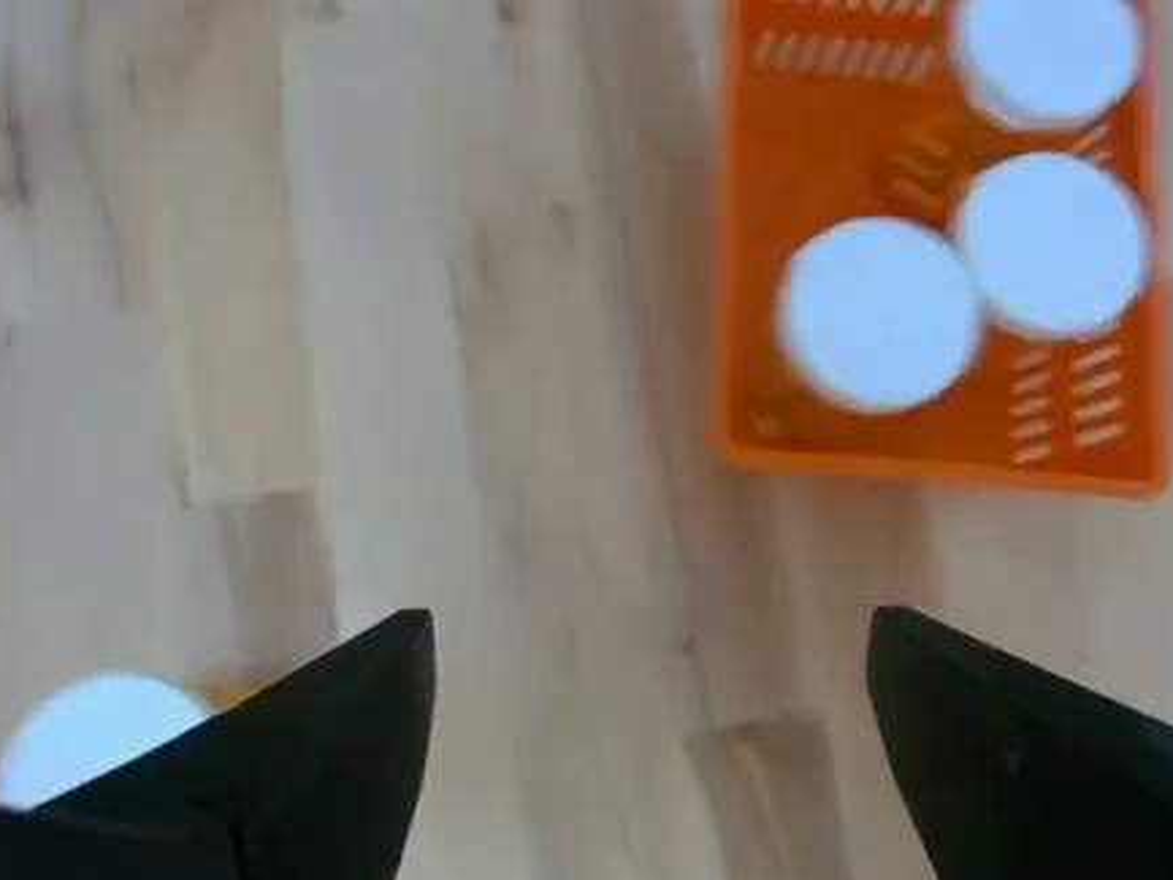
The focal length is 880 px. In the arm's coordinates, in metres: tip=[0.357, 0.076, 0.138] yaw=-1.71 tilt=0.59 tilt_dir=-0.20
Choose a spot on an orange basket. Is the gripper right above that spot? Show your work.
Orange basket: at (860, 139)
Spot straight below the gripper: (600, 685)
Gap right in the image ≈ 0.084 m
Gap up in the image ≈ 0.170 m
Image right, in the arm's axes = (cos(yaw), sin(yaw)) = (cos(-1.71), sin(-1.71)) = (-0.139, -0.990)
Image up, in the arm's axes = (-sin(yaw), cos(yaw)) = (0.990, -0.139)
Move = gap right * image right + gap up * image up = 0.084 * (-0.139, -0.990) + 0.170 * (0.990, -0.139) = (0.157, -0.107) m
New position = tip + move = (0.357, 0.076) + (0.157, -0.107) = (0.514, -0.031) m
Distance to move = sqrt(0.157^2 + (-0.107)^2) = 0.190 m
Lined up (within 0.02 m)? 0.190 >= 0.02, so no
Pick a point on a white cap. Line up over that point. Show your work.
White cap: at (879, 301)
Spot straight below the gripper: (600, 685)
Gap right in the image ≈ 0.060 m
Gap up in the image ≈ 0.082 m
Image right, in the arm's axes = (cos(yaw), sin(yaw)) = (cos(-1.71), sin(-1.71)) = (-0.139, -0.990)
Image up, in the arm's axes = (-sin(yaw), cos(yaw)) = (0.990, -0.139)
Move = gap right * image right + gap up * image up = 0.060 * (-0.139, -0.990) + 0.082 * (0.990, -0.139) = (0.073, -0.071) m
New position = tip + move = (0.357, 0.076) + (0.073, -0.071) = (0.430, 0.005) m
Distance to move = sqrt(0.073^2 + (-0.071)^2) = 0.102 m
Already lined up (within 0.02 m)? 0.102 >= 0.02, so no
